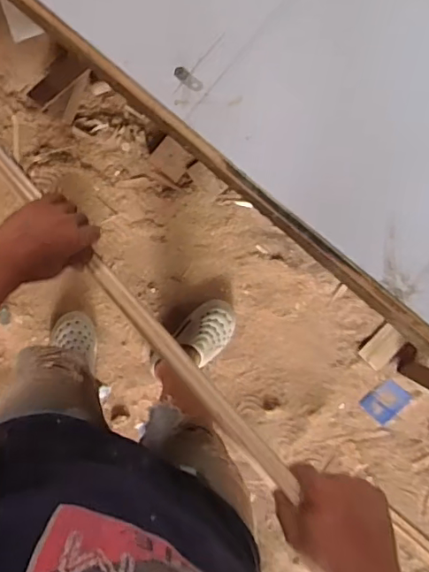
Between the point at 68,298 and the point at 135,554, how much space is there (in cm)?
117.6

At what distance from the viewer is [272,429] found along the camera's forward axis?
161.0cm

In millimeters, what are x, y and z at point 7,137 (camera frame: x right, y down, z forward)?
(-591, -424, 1365)

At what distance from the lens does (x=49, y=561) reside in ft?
1.001

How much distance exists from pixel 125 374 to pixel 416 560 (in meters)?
0.977

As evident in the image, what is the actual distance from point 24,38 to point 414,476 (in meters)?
1.622

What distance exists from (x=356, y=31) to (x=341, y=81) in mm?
68

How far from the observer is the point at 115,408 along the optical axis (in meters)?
1.524

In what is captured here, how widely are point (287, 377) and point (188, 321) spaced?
328 millimetres

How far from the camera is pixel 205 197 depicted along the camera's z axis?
1445 mm

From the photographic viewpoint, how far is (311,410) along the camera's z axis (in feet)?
5.220

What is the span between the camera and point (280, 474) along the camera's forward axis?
58.9 centimetres

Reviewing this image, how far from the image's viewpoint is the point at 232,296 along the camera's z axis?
1524mm

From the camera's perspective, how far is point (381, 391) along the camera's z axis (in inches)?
62.25

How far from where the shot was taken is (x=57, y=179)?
54.99 inches

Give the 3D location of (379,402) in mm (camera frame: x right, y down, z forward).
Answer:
(426, 303, 1596)

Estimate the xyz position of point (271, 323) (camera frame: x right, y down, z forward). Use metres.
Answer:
(0.138, 0.092, 1.557)

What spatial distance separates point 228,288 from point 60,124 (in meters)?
0.658
